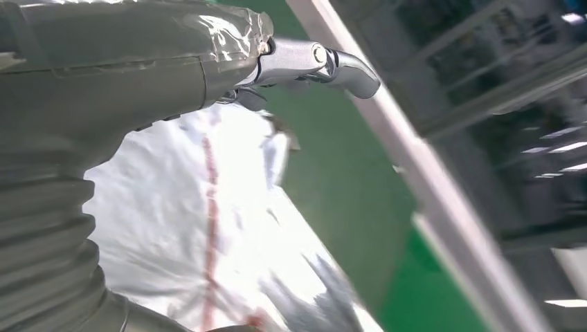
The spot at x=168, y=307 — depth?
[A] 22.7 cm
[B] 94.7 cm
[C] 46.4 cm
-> A
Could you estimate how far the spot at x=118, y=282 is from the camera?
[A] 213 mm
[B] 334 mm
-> A
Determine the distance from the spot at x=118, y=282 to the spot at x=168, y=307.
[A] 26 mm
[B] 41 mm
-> B
